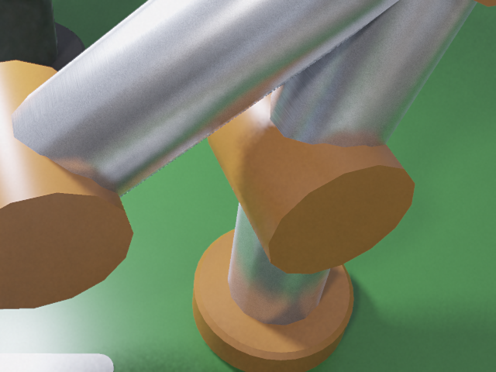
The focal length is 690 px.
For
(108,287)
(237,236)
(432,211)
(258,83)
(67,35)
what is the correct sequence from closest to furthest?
(258,83)
(237,236)
(108,287)
(432,211)
(67,35)

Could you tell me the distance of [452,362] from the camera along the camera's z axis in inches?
21.43

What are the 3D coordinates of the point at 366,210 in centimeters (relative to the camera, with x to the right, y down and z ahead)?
(6.9, 1.4, 40.1)

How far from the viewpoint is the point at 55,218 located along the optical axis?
34.2cm

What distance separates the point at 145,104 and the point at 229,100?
0.133ft

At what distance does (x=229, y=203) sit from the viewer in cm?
62.9

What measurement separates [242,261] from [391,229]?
0.355ft

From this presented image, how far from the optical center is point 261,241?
0.404 meters

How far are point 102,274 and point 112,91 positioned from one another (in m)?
0.117

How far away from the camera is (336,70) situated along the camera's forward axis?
352 millimetres

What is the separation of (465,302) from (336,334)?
0.138m

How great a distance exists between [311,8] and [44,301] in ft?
0.721

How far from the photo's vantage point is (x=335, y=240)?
1.354ft

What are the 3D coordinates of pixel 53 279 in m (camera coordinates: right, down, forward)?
(-0.107, 0.051, 0.378)

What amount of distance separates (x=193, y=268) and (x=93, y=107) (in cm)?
26.9

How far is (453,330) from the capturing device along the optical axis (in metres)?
0.564

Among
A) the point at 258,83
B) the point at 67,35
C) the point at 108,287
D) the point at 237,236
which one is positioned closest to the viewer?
the point at 258,83

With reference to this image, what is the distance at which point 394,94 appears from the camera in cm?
35.6

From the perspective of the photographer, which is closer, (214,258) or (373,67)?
(373,67)

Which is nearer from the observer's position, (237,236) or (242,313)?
(237,236)

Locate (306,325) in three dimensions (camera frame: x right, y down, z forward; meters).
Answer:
(0.044, 0.104, 0.513)

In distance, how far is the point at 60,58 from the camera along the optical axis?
0.684 metres
